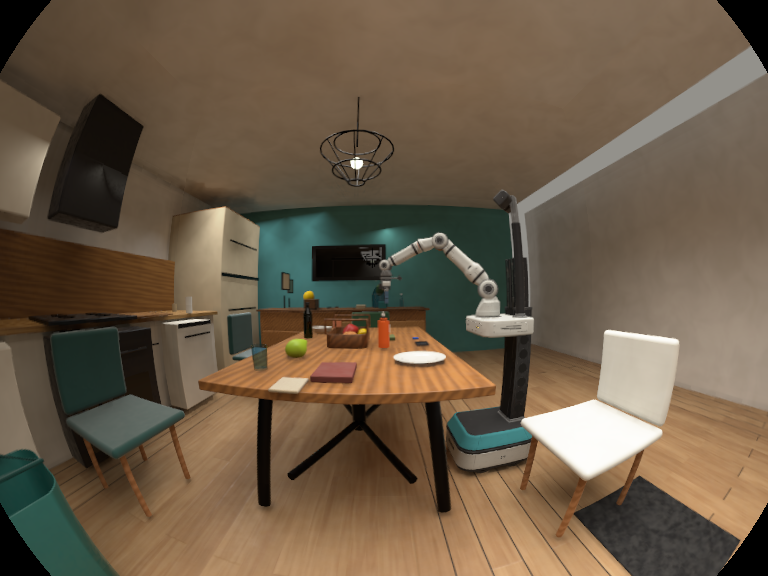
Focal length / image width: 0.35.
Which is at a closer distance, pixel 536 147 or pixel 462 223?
pixel 536 147

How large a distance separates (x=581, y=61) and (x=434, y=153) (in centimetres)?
201.3

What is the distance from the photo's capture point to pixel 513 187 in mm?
3693

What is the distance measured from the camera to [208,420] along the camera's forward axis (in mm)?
1746

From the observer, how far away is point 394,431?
1.876 meters

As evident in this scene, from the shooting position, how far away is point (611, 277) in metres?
2.712

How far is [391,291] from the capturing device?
4.714 metres

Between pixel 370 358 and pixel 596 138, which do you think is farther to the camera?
pixel 596 138

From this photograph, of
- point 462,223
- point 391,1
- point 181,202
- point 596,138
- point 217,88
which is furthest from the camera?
point 462,223

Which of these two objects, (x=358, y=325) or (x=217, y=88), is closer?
(x=217, y=88)

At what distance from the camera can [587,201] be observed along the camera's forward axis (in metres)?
3.071

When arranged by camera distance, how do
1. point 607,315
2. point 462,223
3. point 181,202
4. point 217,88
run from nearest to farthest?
point 217,88, point 607,315, point 181,202, point 462,223

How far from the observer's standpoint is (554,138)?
2.179 meters

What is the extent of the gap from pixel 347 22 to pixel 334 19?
86 mm

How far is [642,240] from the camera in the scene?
2095 mm

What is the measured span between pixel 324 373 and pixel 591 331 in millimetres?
4014

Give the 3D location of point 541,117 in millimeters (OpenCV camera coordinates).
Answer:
(1529, -1655, 1882)

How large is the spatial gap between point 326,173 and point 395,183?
1057 mm

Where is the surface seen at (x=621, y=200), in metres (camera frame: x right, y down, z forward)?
(3.131, -1.154, 2.365)

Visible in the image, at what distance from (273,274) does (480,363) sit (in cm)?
393.0

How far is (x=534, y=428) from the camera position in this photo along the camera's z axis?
0.947 meters

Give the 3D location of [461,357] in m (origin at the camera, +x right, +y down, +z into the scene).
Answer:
(1.316, 1.180, 4.271)

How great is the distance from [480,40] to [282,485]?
303.6 centimetres
